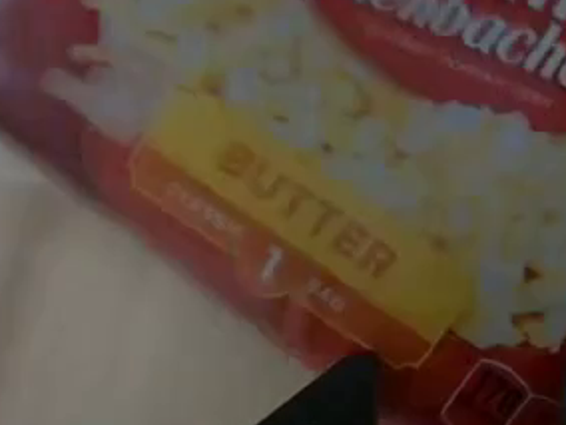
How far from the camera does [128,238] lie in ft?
0.474

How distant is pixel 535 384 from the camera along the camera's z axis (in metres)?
0.104

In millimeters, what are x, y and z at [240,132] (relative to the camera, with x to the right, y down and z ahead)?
(-7, -14, 124)

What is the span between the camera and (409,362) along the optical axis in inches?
4.37

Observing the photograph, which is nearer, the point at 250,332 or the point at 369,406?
the point at 369,406

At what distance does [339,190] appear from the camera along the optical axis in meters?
0.118

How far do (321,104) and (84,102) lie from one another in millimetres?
46

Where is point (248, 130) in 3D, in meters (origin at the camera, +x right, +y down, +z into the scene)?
(-0.006, -0.015, 0.124)

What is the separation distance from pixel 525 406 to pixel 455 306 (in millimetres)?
21

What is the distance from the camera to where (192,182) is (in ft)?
0.413

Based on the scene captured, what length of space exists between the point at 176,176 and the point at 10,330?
0.052 meters

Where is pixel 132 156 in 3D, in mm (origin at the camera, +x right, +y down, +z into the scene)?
(-27, -10, 130)

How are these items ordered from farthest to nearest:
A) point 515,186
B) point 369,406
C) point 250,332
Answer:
1. point 250,332
2. point 515,186
3. point 369,406

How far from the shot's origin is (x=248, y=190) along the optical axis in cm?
12.2

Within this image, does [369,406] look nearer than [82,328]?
Yes

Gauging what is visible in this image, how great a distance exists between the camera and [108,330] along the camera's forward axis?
139 mm

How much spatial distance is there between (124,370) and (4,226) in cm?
4.3

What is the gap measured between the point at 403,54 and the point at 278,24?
0.079 feet

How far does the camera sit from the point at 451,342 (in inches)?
4.31

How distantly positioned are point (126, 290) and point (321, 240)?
0.046 metres

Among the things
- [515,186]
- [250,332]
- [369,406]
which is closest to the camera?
[369,406]

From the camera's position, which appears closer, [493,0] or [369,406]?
[369,406]

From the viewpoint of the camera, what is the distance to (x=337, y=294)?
0.116m
